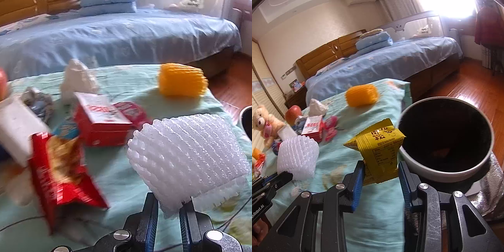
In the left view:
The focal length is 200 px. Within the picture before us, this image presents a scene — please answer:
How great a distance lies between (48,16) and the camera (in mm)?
1813

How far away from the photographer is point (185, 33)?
90.2 cm

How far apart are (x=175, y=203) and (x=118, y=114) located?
0.15m

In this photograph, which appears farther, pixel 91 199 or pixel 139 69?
pixel 139 69

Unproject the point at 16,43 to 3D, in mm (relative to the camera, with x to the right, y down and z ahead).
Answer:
(-396, -291, 577)

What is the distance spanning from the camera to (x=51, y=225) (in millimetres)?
144

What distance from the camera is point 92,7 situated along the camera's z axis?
155.8cm

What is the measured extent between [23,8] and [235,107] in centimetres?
249.3

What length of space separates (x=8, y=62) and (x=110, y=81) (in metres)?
0.40

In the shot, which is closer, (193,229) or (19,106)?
(193,229)

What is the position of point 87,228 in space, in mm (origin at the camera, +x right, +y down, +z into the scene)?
(-36, 85, 151)

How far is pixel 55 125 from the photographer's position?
0.28 m

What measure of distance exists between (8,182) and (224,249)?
0.751 feet

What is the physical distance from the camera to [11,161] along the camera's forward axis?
0.744ft

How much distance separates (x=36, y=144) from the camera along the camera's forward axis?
0.15 meters

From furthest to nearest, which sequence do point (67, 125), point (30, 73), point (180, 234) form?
point (30, 73) → point (67, 125) → point (180, 234)

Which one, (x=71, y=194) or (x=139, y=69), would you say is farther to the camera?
(x=139, y=69)

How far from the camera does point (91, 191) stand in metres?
0.16

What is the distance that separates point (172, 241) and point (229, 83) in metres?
1.68

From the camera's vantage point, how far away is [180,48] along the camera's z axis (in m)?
0.90

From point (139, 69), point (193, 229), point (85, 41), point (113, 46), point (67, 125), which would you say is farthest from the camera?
point (113, 46)

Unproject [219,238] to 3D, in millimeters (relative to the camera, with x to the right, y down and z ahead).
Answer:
(36, 45, 63)

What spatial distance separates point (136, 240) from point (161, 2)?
2408 mm
